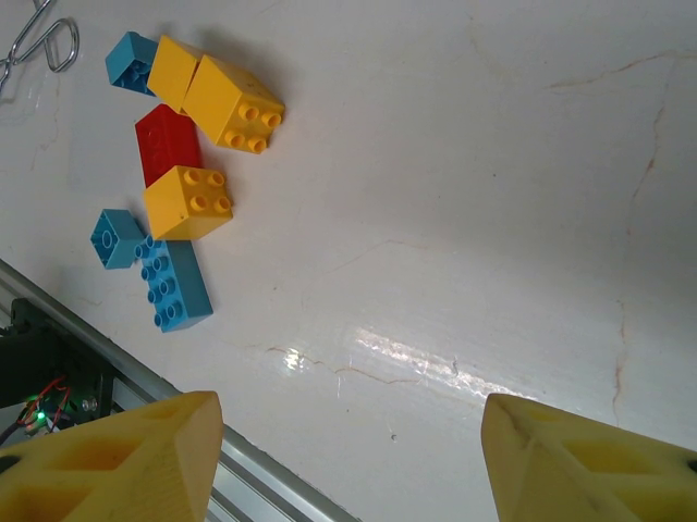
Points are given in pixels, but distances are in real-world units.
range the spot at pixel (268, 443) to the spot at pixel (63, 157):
0.326 meters
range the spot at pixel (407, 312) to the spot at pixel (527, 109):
0.098 meters
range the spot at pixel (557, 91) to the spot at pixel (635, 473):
0.136 meters
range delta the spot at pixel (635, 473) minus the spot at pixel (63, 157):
-0.325 meters
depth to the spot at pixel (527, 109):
0.163 meters
